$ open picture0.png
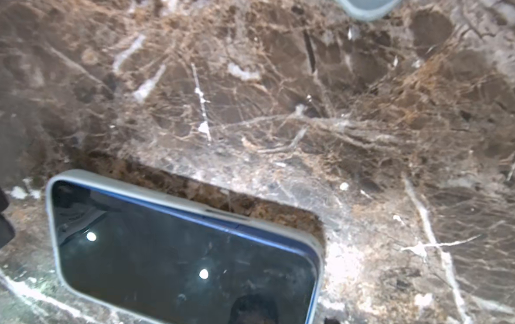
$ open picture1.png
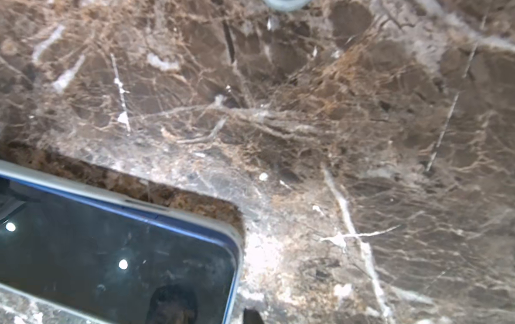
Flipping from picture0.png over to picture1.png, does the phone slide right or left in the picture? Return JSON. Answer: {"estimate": "left"}
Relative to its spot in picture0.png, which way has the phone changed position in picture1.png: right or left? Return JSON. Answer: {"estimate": "left"}
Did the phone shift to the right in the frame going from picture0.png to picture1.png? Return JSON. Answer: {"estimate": "no"}
